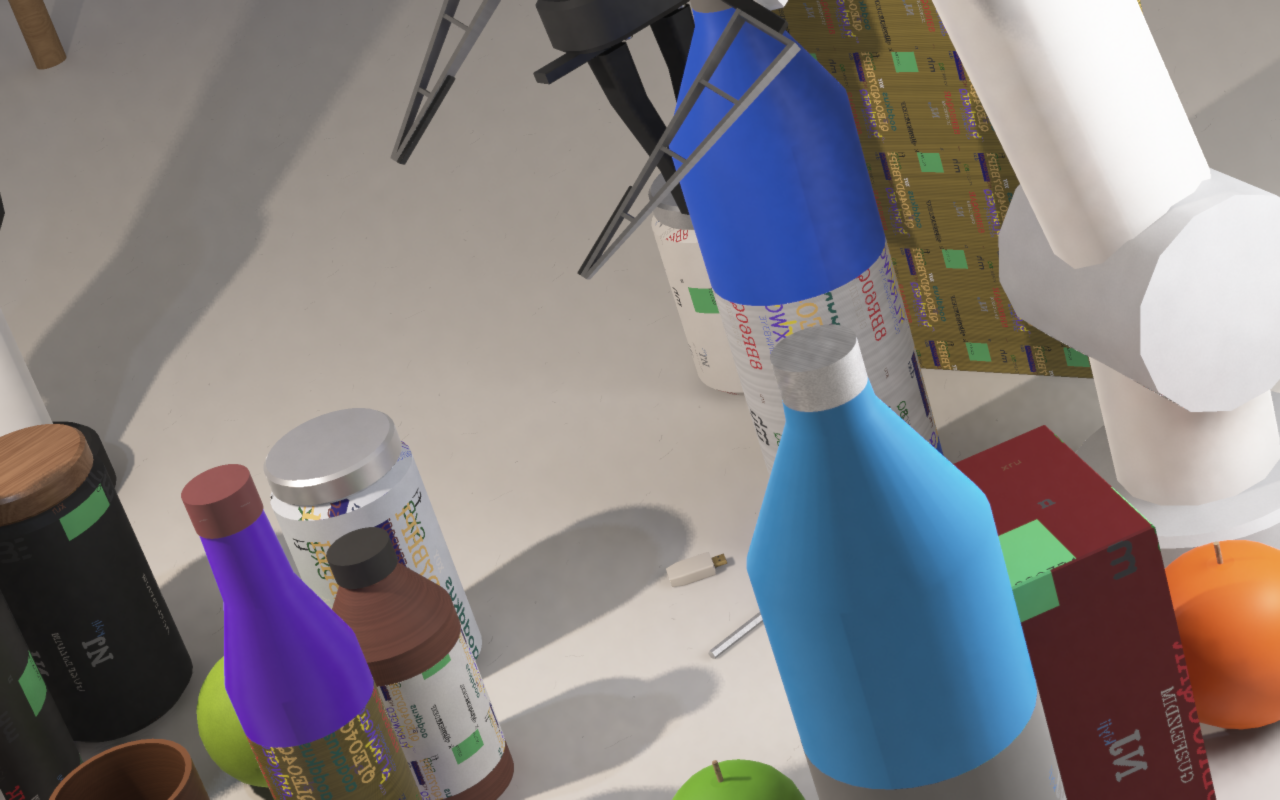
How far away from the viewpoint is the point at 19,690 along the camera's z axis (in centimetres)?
127.8

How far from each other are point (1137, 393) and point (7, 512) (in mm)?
554

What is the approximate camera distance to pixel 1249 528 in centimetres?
123.2

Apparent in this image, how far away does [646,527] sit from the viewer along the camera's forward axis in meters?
1.44

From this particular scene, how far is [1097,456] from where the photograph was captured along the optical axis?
1315 millimetres

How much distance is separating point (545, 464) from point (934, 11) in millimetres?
351

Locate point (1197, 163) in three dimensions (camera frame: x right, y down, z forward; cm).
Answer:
(24.6, -10.4, 118.9)

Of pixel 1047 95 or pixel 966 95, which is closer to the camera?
pixel 1047 95

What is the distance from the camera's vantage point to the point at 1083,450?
52.08 inches

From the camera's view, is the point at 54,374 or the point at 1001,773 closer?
the point at 1001,773

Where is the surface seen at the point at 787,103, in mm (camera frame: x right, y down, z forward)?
(68, -136, 1242)

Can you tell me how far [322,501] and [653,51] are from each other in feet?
2.62

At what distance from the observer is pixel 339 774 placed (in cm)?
115.8

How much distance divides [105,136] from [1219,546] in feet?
4.21

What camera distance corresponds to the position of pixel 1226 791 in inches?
44.65

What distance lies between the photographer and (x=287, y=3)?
234.7 cm

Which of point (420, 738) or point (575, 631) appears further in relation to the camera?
point (575, 631)
